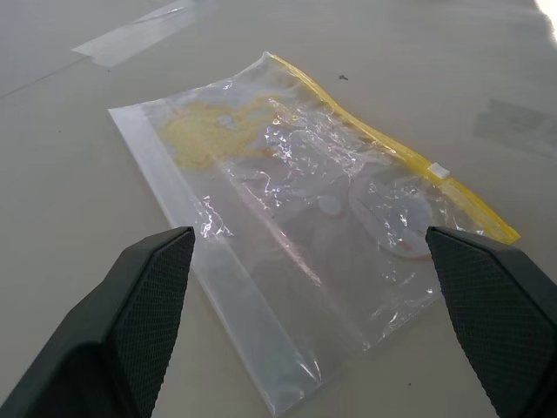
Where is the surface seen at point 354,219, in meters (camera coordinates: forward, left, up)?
(0.171, -0.038, -0.004)

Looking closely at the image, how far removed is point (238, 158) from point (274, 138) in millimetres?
28

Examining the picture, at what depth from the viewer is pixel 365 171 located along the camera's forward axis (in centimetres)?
19.4

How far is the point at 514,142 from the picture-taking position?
22.0 cm

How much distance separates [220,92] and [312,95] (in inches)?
2.55

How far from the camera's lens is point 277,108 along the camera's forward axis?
23.3 centimetres

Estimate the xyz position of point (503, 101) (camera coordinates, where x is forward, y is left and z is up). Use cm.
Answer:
(25.4, -17.0, 8.4)

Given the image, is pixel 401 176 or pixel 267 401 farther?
pixel 401 176

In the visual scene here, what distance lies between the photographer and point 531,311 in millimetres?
61

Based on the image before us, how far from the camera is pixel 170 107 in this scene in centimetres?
23.0

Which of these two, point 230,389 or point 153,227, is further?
point 153,227

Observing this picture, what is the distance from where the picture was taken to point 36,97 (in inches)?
9.48

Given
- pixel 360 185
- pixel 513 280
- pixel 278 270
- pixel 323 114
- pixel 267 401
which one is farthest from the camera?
pixel 323 114

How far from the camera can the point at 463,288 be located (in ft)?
0.275

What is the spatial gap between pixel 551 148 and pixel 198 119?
228mm

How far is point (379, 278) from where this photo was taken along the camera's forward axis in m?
0.149

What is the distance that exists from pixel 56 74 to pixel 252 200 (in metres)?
0.206

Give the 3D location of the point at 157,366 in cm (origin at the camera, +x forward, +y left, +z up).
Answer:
(7.2, 2.5, -3.2)

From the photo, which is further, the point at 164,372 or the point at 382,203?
the point at 382,203

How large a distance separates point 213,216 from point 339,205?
6.4cm

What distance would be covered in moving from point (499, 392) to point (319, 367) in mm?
66

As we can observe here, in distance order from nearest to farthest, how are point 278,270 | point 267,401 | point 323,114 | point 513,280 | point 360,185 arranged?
point 513,280 < point 267,401 < point 278,270 < point 360,185 < point 323,114

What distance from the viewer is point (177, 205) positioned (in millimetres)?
176
